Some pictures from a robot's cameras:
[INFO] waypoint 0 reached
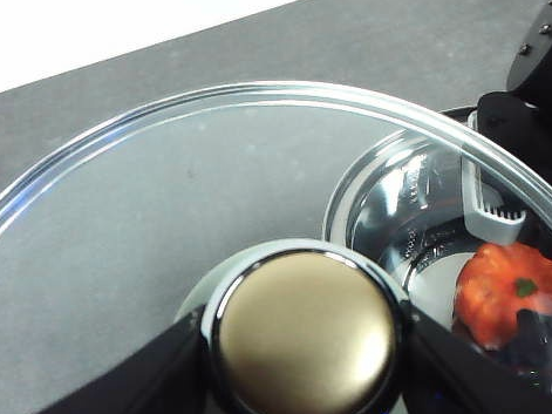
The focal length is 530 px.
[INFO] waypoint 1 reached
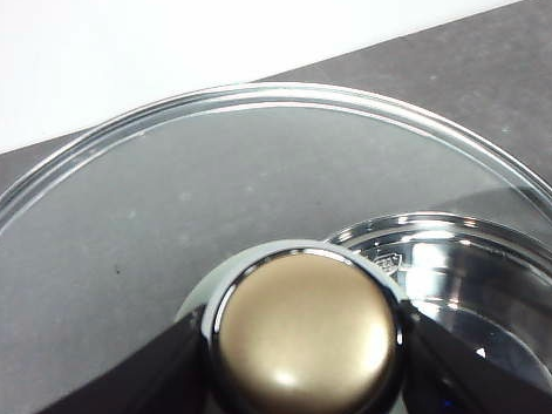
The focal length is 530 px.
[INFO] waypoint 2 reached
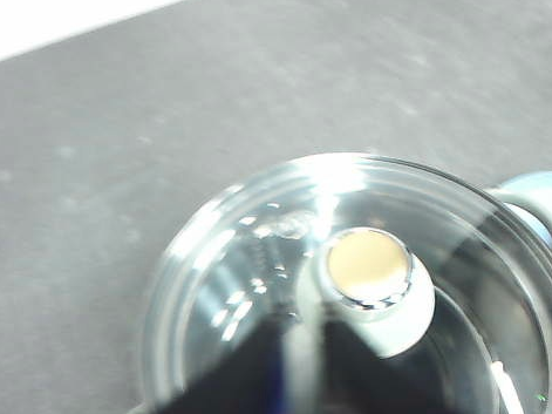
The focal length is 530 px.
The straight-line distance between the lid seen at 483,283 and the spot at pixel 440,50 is 39.2cm.
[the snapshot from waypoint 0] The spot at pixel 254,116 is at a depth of 64.3cm.
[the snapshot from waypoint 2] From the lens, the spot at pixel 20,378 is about 43.0cm away.
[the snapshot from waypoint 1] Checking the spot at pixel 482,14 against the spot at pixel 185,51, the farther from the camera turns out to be the spot at pixel 482,14.
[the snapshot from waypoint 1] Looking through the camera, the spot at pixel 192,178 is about 65.7cm away.
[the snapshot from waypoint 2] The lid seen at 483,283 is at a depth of 33.6cm.
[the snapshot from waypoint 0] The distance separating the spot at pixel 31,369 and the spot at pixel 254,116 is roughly 35.4cm.
